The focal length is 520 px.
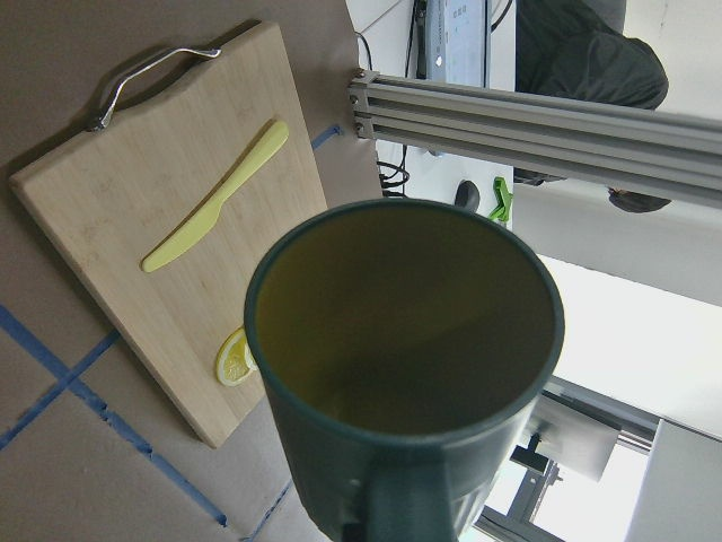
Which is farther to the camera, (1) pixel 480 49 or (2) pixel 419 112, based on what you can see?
(1) pixel 480 49

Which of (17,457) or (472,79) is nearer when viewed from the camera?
(17,457)

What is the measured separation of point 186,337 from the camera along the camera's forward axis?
1.480ft

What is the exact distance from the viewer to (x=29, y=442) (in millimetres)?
376

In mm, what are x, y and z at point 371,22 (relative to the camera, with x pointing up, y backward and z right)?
(348, -724, 14)

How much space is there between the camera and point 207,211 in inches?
16.65

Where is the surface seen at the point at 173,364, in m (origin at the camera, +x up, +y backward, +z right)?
(-0.077, -0.447, -0.160)

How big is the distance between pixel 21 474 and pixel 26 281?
0.489 ft

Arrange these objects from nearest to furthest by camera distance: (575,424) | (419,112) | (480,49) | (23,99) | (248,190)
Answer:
(23,99), (248,190), (419,112), (480,49), (575,424)

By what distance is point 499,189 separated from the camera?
1.340 meters

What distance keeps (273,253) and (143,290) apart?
0.951ft

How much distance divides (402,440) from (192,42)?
37.2cm

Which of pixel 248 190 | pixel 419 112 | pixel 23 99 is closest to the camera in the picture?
pixel 23 99

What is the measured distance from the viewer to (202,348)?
471 millimetres

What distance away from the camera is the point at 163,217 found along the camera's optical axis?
0.395 metres

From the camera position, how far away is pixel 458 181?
1.115 m

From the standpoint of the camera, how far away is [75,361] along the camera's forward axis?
1.268 feet

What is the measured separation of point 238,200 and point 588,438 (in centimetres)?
91.9

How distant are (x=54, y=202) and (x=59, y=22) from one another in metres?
0.107

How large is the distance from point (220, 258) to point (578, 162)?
320 millimetres

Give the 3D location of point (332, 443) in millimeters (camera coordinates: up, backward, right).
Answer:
(-37, -114, -6)

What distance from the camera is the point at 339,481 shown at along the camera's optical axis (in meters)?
0.126

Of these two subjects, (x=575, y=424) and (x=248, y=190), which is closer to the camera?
(x=248, y=190)
